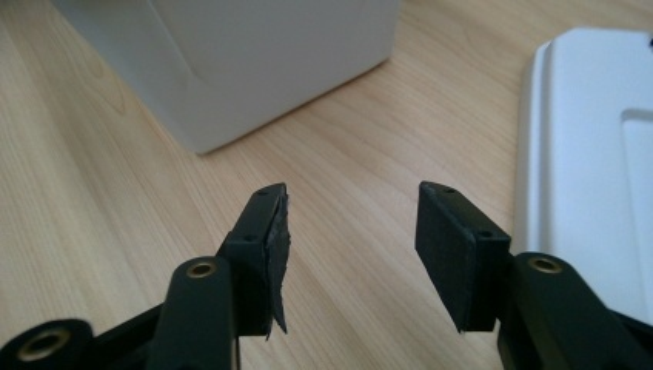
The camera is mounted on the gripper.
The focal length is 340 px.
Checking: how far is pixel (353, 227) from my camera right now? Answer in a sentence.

The camera is 18.4 cm from pixel (353, 227).

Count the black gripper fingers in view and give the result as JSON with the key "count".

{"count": 2}

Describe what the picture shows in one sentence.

Two black gripper fingers are open above a wood-grain surface, with a grey box-like object at the top left and a white plastic object with rounded edges at the right.

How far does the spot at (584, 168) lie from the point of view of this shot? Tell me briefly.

Somewhere near 15.9 cm.

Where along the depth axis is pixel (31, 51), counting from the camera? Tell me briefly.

Around 28.2 cm.

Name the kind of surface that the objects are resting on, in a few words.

A light wood-grain surface

